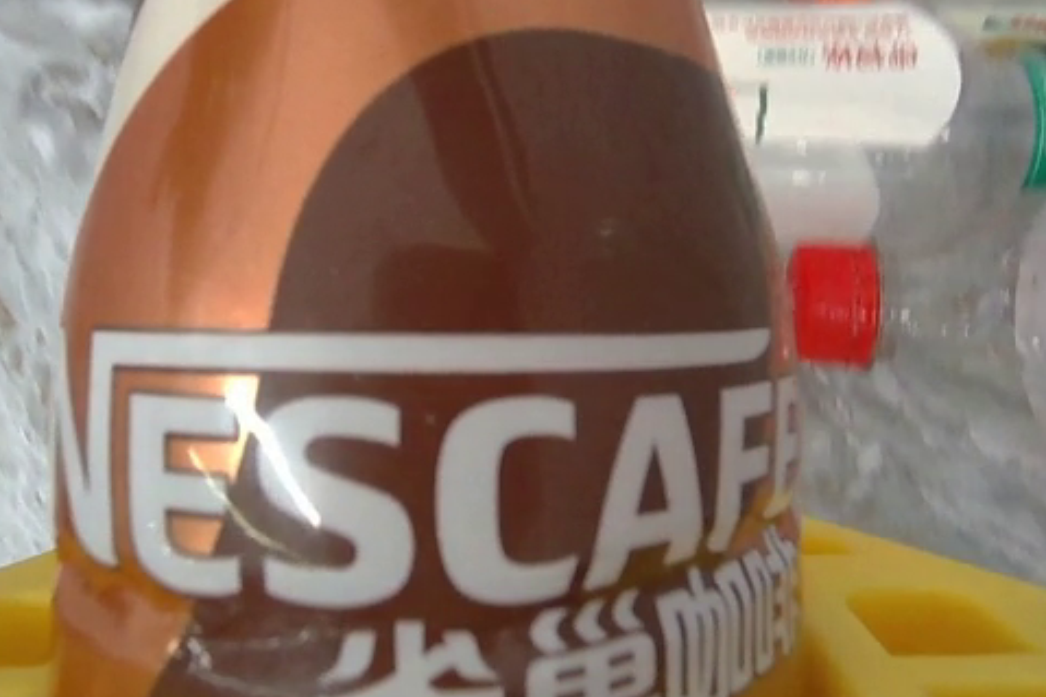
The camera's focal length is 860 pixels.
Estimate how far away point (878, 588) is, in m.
0.07
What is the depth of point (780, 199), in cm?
20.8
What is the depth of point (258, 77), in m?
0.06
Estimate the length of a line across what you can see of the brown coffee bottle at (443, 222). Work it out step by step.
Actual span ≈ 5.0 cm
Edge pixels: (84, 222), (763, 222)
Apparent span = 763 − 84 = 679 px
